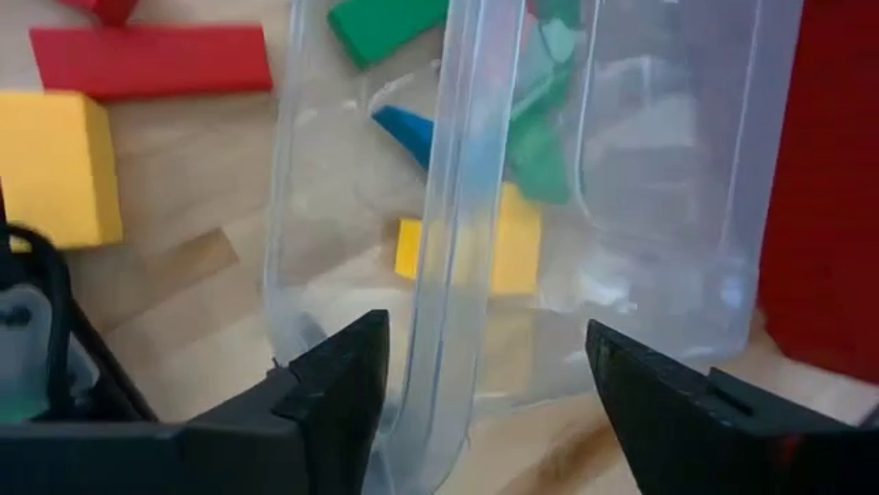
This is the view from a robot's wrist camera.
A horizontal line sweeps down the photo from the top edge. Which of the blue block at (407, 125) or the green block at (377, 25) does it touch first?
the green block
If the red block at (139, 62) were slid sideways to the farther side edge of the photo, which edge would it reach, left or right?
right
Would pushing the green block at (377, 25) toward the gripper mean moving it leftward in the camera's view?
no
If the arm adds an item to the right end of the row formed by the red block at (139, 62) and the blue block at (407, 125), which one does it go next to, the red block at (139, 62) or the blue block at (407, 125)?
the blue block
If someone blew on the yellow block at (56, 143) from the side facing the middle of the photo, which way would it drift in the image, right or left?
left
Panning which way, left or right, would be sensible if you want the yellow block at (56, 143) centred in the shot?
left
